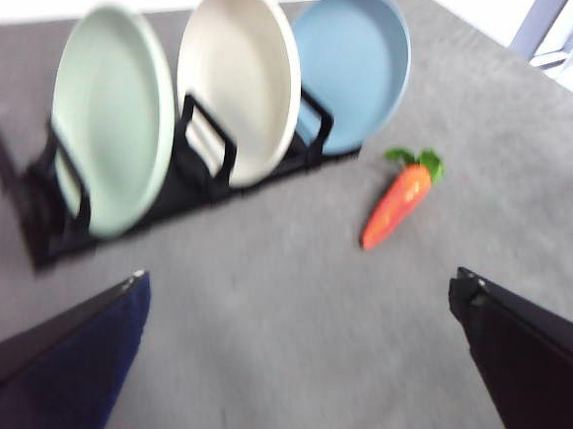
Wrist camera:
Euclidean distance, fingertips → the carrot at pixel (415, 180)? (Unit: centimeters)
44.3
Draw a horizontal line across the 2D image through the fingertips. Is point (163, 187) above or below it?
above
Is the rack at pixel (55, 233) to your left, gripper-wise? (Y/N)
Y
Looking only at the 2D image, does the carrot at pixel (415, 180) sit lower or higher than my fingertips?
higher
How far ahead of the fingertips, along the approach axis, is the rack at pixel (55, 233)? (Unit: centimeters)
25.3
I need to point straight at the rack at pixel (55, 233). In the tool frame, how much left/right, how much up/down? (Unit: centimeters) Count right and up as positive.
(-22.3, -10.4)
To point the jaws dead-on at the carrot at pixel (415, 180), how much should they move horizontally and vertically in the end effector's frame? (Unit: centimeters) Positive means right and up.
(13.8, -10.6)
